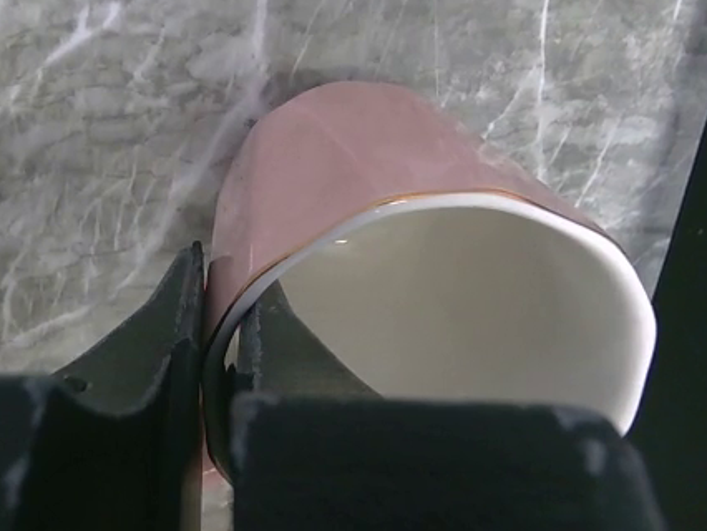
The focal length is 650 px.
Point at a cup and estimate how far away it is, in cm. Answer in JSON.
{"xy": [450, 281], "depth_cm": 17.9}
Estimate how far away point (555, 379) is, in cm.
13.9
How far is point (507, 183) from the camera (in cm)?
11.4
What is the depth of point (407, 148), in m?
0.130
